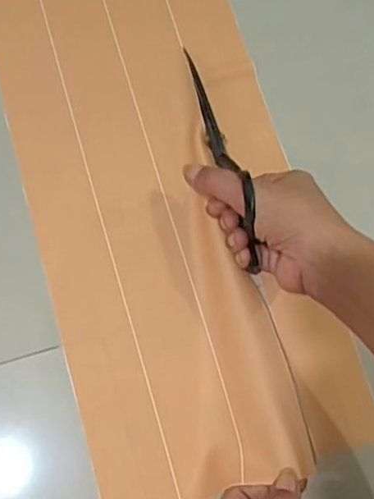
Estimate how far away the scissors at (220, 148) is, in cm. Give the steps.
Opposite edges: (184, 48), (255, 274)
True size across the line of sight ≈ 20.4 cm
Size in the image = √((255 - 184)² + (274 - 48)²) = 237 px
Focal length ≈ 570 px
Depth = focal length × true size / size in the image = 570 × 20.4 / 237 = 49.1 cm
